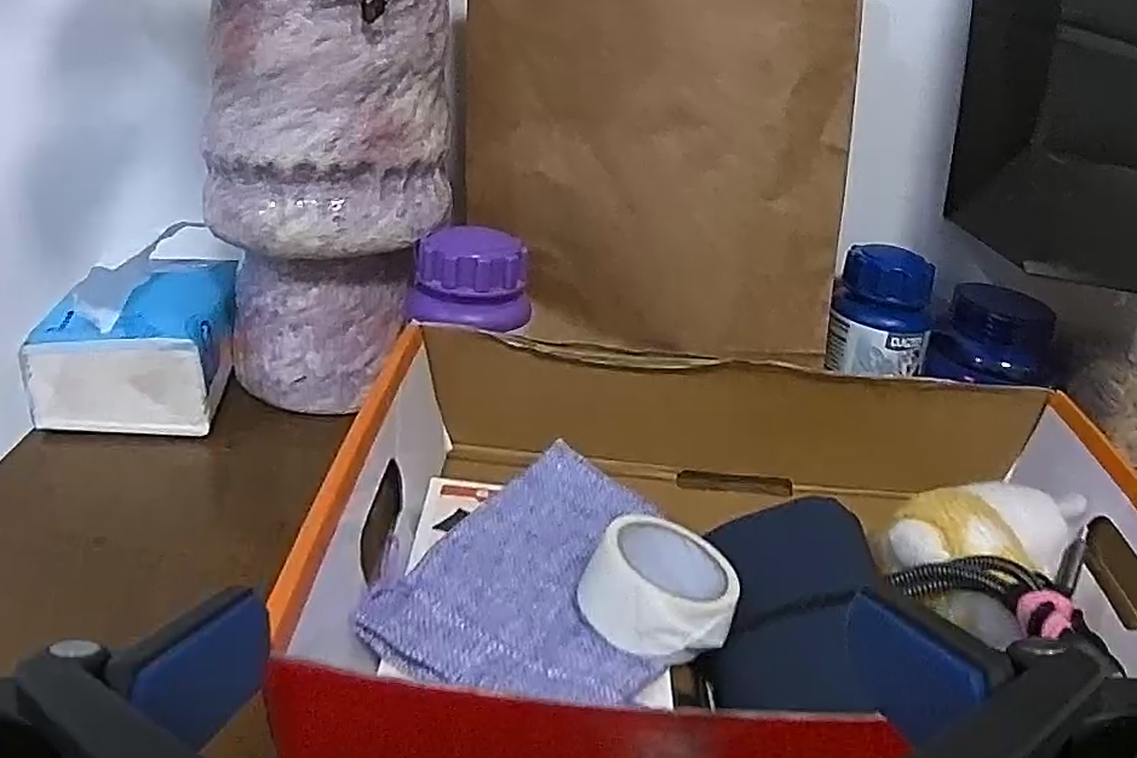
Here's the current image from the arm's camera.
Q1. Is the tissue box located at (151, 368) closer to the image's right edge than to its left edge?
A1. no

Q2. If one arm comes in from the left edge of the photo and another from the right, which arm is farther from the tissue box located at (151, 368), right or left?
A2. right

